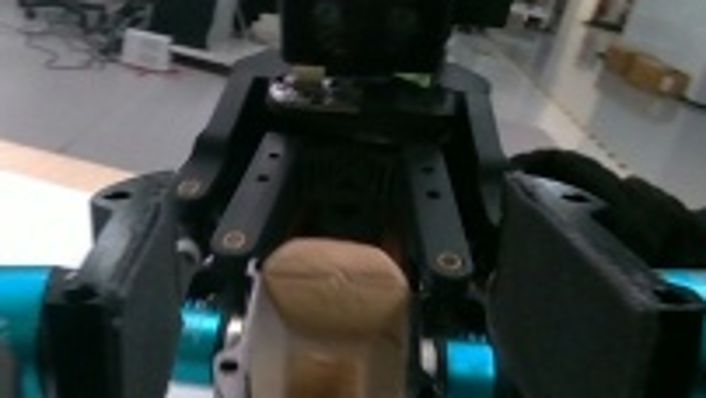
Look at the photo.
Q1. What's the spatial distance between the point at column 662, row 382 and the point at column 270, row 78 in mm? Leave out the unit.
A1. 146

Q2. Depth reading at the point at column 662, row 382 in mm? Leave out the unit.
A2. 76

Q3. What's the front-to-back distance from the point at column 431, row 239 to the point at column 340, row 190, relative to the camera in mm? Leave out the unit.
A3. 33

Q4. Would you say the point at column 637, row 284 sits under 30 mm away from the camera?
A4. nope

